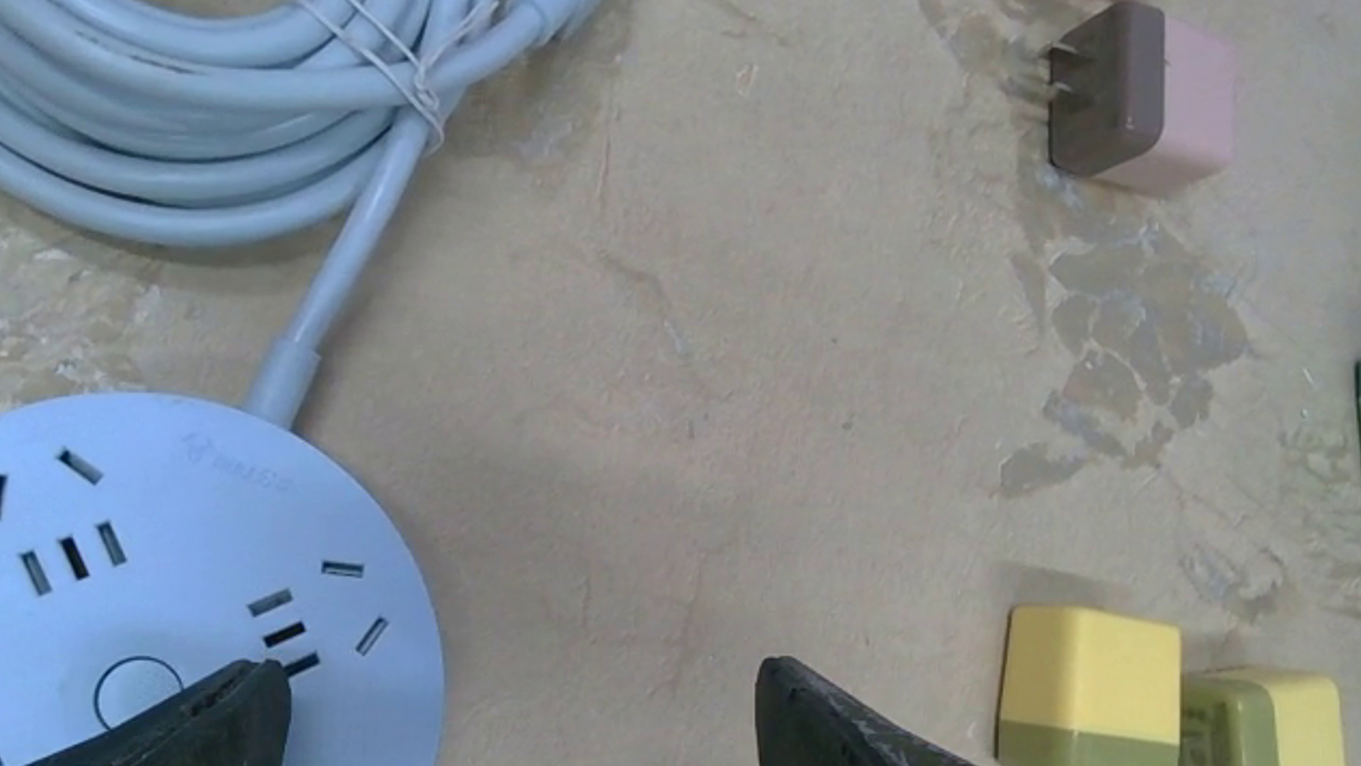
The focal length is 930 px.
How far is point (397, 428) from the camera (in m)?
0.205
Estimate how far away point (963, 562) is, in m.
0.255
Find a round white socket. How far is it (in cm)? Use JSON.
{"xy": [117, 542], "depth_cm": 15.9}
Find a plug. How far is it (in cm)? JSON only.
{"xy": [1139, 72], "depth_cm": 25.1}
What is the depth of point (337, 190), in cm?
18.1
